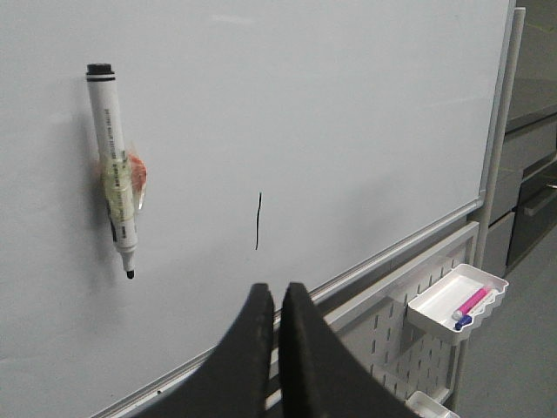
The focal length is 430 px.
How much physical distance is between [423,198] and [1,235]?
0.53m

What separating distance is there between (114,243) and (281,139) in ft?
0.56

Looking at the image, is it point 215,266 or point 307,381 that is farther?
point 215,266

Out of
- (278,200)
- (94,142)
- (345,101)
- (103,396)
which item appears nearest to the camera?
(94,142)

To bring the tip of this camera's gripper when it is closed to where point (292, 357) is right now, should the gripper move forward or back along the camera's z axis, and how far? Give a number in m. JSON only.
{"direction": "back", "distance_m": 0.034}

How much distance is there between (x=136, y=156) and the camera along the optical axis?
0.937ft

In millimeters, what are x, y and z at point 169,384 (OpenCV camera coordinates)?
(-89, 157, 353)

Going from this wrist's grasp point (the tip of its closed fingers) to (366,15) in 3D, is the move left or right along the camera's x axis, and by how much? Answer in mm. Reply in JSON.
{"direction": "right", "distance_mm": 87}

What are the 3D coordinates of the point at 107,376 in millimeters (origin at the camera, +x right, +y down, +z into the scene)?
(-123, 132, 311)

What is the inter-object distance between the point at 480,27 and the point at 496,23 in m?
0.06

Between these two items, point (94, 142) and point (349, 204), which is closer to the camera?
point (94, 142)

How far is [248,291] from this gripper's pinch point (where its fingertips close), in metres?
0.29

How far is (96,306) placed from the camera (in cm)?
29.0

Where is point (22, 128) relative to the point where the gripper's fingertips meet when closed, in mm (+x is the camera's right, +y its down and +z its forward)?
(-139, -67, 119)

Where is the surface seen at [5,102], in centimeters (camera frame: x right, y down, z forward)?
(-14.3, -4.7, 22.7)

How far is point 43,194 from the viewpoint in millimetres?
251

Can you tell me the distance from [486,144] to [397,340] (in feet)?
1.19

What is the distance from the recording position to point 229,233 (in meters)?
0.36

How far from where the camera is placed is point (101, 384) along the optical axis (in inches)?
12.16

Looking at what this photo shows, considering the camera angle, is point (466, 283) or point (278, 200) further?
point (466, 283)

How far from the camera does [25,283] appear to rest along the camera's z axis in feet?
0.84

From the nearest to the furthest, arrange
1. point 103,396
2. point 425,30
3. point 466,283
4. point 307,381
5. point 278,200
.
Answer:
point 307,381 → point 103,396 → point 278,200 → point 425,30 → point 466,283

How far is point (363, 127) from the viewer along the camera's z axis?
1.537 feet

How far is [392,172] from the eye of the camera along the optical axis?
1.768ft

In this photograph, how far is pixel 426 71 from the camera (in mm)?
539

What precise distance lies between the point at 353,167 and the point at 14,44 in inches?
13.21

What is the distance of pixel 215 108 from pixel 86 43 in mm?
99
